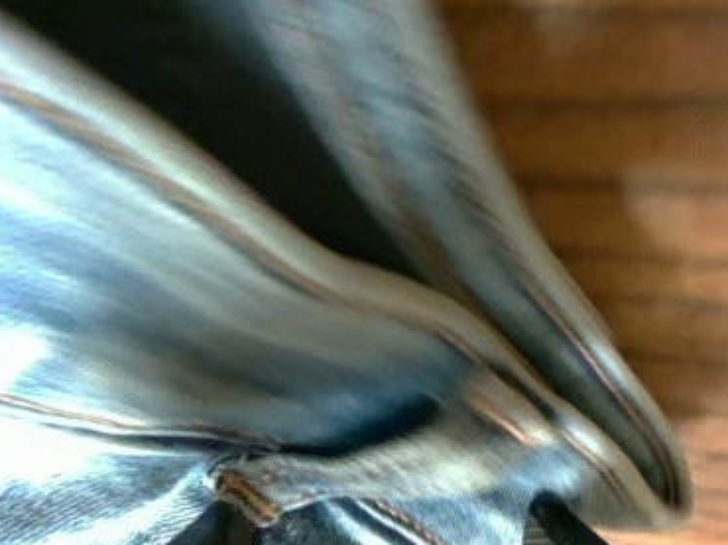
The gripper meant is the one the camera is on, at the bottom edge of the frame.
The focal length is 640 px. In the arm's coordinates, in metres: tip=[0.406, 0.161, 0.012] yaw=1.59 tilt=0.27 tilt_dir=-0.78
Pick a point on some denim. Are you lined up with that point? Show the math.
Denim: at (126, 317)
Where the gripper would land: (401, 470)
Error right in the image ≈ -0.045 m
Error up in the image ≈ 0.024 m
Image right, in the arm's axes = (cos(yaw), sin(yaw)) = (cos(1.59), sin(1.59)) = (-0.019, 1.000)
Image up, in the arm's axes = (-sin(yaw), cos(yaw)) = (-1.000, -0.019)
Move = error right × image right + error up × image up = -0.045 × (-0.019, 1.000) + 0.024 × (-1.000, -0.019) = (-0.023, -0.045) m
New position = tip + move = (0.406, 0.161) + (-0.023, -0.045) = (0.383, 0.116) m
Distance to move = √((-0.023)² + (-0.045)²) = 0.051 m
Lined up (within 0.02 m)? 0.051 ≥ 0.02, so no
